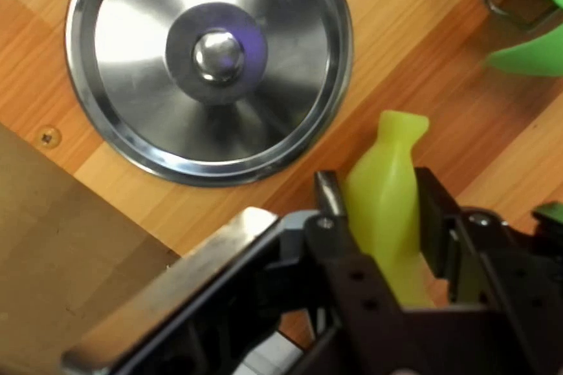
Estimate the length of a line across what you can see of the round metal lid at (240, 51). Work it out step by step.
Real size ≈ 9.8 cm
Edges: (66, 51), (352, 51)
Size in the image = 352 − 66 = 286 px
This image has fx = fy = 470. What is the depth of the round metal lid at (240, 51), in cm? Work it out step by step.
Distance = focal length × real size / size in the image = 470 × 9.8 / 286 = 16.1 cm
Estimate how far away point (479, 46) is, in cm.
18.6
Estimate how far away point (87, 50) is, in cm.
15.8
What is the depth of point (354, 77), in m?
0.18
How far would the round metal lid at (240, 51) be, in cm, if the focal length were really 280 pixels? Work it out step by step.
Distance = focal length × real size / size in the image = 280 × 9.8 / 286 = 9.6 cm
